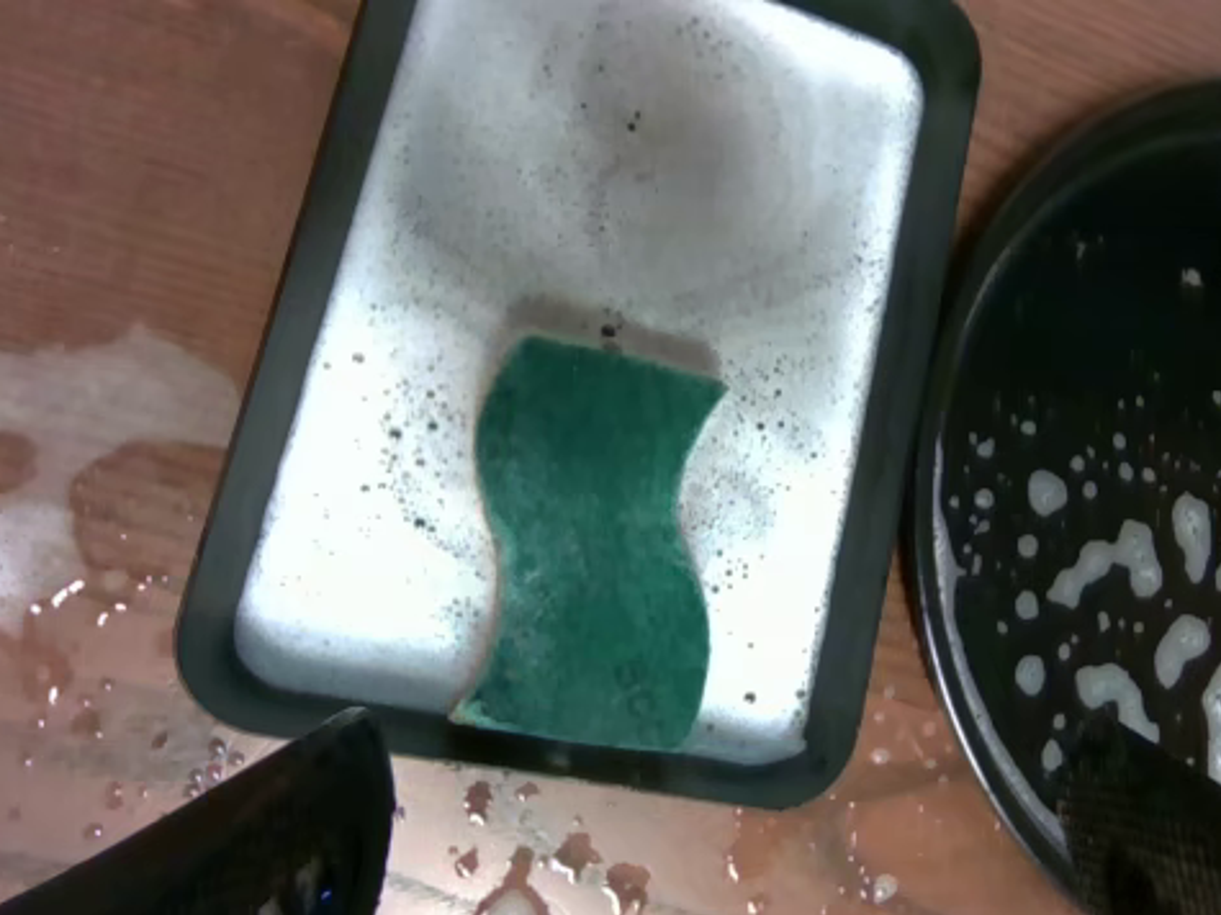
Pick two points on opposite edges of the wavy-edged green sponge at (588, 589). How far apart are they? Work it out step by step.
Physical size ≈ 11.3 cm
Edges: (579, 744), (604, 352)
Size in the image = √((604 - 579)² + (744 - 352)²) = 393 px
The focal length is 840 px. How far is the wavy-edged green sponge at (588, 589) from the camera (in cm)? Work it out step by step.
Distance from the camera = focal length × physical size / size in the image = 840 × 11.3 / 393 = 24.2 cm
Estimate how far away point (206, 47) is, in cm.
25.2
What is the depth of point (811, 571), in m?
0.280
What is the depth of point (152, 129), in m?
0.246
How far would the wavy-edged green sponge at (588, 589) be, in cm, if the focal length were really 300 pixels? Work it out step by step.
Distance from the camera = focal length × physical size / size in the image = 300 × 11.3 / 393 = 8.6 cm
